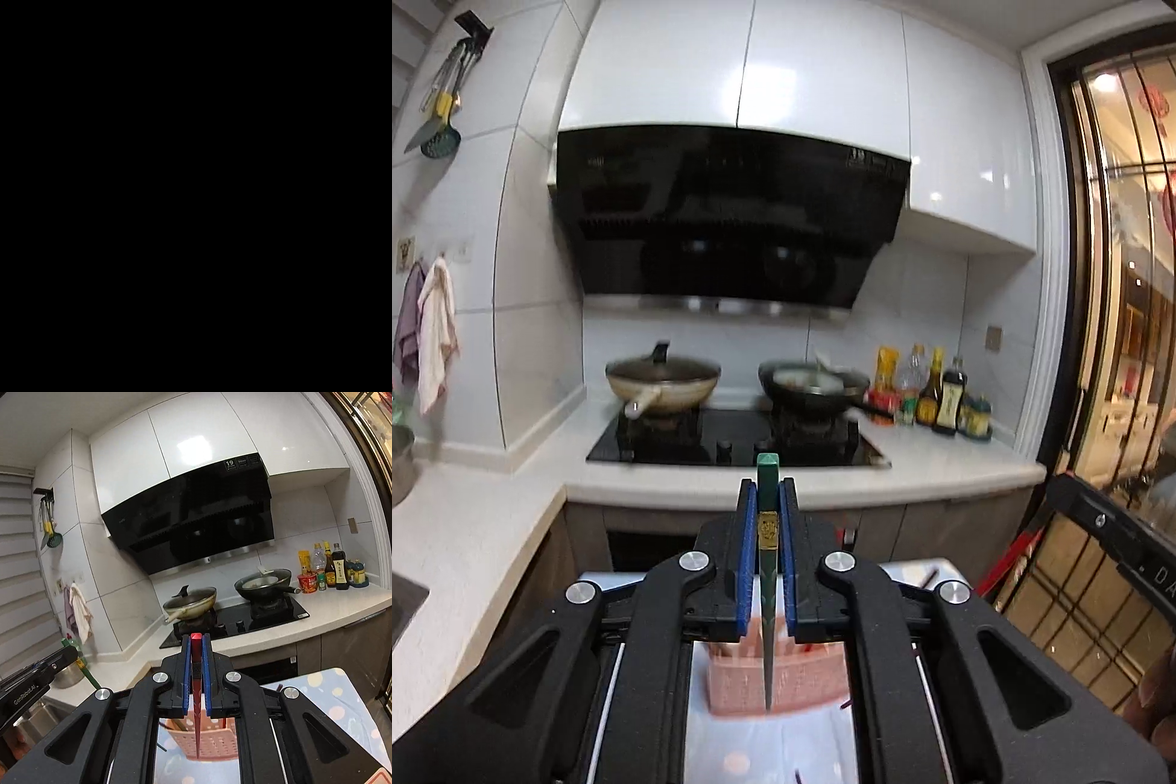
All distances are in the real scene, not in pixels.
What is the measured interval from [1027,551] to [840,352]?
1011 millimetres

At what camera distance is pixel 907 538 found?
892 millimetres

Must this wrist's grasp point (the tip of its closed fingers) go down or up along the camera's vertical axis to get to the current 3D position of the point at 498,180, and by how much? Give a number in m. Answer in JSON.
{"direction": "up", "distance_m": 0.461}

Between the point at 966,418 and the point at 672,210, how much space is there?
3.720 ft

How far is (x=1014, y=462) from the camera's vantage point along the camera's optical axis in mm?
992

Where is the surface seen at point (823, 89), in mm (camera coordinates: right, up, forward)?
(115, 783, 720)

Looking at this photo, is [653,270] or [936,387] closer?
[653,270]

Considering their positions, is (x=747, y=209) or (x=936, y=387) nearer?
(x=747, y=209)

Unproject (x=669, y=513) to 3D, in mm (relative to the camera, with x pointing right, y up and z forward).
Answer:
(-243, -261, 738)

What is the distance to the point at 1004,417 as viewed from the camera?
3.767 ft

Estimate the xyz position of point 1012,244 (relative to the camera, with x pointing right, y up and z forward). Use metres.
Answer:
(0.741, 0.471, 0.964)

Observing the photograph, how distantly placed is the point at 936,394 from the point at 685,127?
1.116 m

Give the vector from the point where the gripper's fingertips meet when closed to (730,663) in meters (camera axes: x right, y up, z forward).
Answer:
(-0.040, -0.218, 0.145)

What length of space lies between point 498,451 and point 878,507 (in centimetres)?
88.6

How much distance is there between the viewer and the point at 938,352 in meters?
1.212

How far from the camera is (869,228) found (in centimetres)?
89.4

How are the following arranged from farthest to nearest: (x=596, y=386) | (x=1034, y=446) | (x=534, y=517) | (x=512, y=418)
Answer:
(x=596, y=386), (x=1034, y=446), (x=512, y=418), (x=534, y=517)

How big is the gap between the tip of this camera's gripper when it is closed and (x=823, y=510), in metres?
0.725

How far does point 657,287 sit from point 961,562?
1.291 metres

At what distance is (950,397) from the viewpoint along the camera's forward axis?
1154 mm

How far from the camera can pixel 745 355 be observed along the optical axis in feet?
4.188

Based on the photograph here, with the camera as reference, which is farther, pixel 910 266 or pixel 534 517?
pixel 910 266

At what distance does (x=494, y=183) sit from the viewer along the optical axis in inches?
19.13

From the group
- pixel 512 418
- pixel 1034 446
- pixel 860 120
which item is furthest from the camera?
pixel 1034 446

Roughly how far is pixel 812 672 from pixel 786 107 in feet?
3.542

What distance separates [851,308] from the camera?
131.3cm

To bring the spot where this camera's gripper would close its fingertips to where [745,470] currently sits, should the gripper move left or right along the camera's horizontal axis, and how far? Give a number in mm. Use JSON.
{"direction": "left", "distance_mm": 82}
